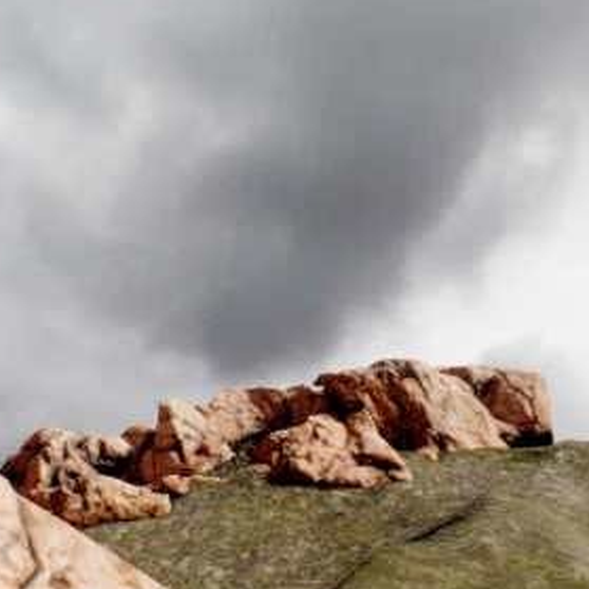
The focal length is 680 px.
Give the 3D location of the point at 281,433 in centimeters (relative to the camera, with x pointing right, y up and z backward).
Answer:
(-117, -1420, -6426)

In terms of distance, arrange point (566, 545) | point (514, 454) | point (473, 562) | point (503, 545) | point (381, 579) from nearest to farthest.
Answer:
point (381, 579)
point (473, 562)
point (503, 545)
point (566, 545)
point (514, 454)

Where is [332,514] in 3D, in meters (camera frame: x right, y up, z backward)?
(2.96, -17.32, -49.90)

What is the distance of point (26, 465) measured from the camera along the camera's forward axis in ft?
232

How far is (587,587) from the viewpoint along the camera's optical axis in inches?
919

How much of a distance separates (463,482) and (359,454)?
9.94 m

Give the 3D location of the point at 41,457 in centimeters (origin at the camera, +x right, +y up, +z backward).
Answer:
(-2640, -1772, -6921)

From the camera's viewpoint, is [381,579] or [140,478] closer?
[381,579]

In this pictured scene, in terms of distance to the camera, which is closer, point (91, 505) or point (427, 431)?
point (91, 505)

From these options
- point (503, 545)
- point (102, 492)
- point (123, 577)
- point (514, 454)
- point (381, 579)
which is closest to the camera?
point (123, 577)

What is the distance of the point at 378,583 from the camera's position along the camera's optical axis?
22400 millimetres

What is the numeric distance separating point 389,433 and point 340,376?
7.96 metres

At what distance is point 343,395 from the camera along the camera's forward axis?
68366 mm

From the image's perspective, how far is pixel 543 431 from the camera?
71.6 meters

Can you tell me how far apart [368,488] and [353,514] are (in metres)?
6.81

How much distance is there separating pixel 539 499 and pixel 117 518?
102ft

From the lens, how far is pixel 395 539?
39.1 metres

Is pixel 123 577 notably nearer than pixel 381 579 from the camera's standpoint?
Yes

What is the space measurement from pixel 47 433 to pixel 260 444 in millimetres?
24495

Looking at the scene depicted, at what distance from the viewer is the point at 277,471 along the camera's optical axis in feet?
193

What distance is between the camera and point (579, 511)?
4535 centimetres

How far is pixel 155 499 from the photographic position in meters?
52.0

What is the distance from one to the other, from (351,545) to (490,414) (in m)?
36.4
